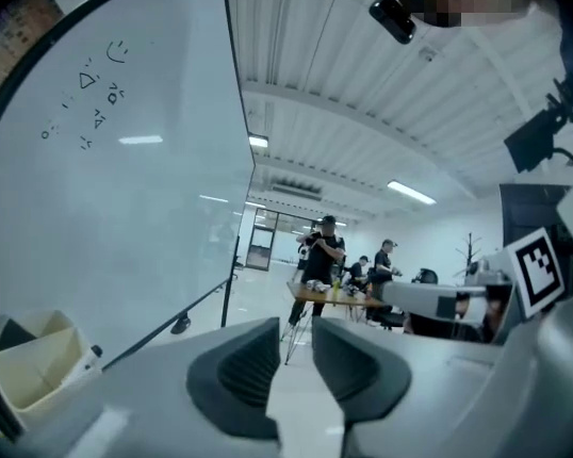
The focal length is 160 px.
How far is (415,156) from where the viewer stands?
158.4cm

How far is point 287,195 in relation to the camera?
12.071 ft

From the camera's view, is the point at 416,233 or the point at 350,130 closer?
the point at 350,130

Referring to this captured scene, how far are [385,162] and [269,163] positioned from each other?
1.92 metres

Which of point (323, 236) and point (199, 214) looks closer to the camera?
point (199, 214)

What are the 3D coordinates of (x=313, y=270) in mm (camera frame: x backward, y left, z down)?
(-1734, -304, 457)

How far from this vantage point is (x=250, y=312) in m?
2.07

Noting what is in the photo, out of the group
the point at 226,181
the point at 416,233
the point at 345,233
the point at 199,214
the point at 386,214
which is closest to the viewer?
the point at 199,214

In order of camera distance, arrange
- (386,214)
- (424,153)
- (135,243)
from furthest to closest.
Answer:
1. (386,214)
2. (424,153)
3. (135,243)

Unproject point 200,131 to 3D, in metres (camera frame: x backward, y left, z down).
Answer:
(-0.388, 0.241, -0.279)

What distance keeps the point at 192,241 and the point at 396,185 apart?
256.6 cm

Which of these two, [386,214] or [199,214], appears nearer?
[199,214]

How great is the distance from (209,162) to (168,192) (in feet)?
0.72

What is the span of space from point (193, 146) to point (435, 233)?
3819 millimetres

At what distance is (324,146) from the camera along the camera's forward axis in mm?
2242

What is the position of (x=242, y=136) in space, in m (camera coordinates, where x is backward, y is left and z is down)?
(-0.748, 0.223, -0.473)

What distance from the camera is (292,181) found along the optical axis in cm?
362.5

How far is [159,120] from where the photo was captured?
0.23m

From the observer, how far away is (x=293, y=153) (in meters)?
2.61

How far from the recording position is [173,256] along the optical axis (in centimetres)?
37.8

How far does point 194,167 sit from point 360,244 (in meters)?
4.62

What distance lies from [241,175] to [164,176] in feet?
2.11

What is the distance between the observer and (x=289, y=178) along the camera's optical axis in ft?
11.48
